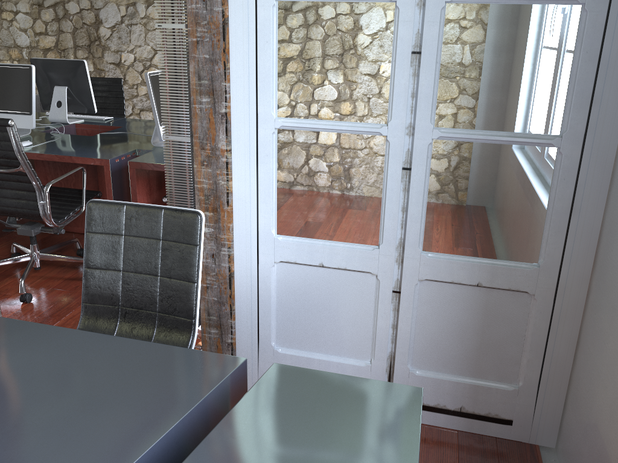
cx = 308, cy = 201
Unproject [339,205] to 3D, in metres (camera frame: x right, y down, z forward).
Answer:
(0.11, 0.02, 1.95)

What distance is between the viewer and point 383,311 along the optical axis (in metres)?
2.02

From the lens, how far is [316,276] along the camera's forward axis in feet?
6.77

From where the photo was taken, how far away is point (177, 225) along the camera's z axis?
1746mm

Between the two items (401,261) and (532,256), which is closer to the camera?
(532,256)

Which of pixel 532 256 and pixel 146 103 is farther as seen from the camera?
pixel 146 103

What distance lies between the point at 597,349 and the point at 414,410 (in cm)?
80

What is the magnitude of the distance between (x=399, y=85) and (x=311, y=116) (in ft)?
1.07

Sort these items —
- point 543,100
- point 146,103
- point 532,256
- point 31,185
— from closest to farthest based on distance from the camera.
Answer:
point 543,100, point 532,256, point 31,185, point 146,103

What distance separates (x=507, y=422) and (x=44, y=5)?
17.6 ft

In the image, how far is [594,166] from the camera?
5.55 ft

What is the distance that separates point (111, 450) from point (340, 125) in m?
1.20

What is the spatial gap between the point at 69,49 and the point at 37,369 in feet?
15.5

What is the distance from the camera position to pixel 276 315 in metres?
2.16

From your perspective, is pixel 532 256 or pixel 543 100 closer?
pixel 543 100

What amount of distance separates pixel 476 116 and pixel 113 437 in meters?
1.38

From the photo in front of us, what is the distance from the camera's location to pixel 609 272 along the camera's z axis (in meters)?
1.63

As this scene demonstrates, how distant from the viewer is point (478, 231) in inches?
73.2

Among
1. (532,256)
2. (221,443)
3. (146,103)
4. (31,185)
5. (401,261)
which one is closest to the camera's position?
(221,443)

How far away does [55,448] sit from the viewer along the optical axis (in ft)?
3.59

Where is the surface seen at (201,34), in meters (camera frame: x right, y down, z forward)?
(-0.37, -0.58, 1.86)

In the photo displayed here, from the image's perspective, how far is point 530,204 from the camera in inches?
70.4

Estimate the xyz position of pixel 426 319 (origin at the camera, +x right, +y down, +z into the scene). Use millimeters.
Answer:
(441, 445, 2009)
